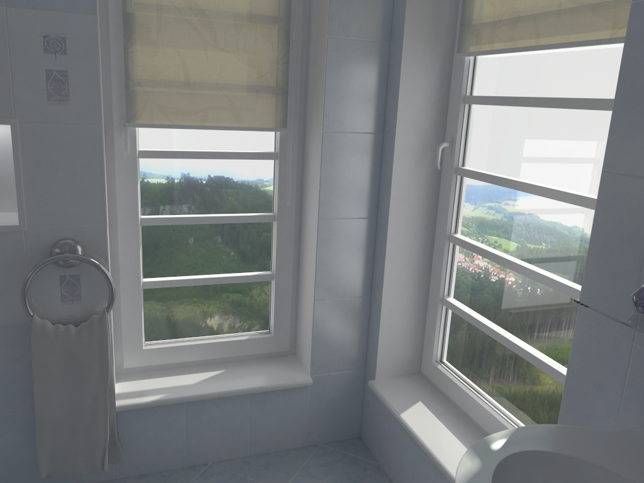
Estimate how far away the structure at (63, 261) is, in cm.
187.7
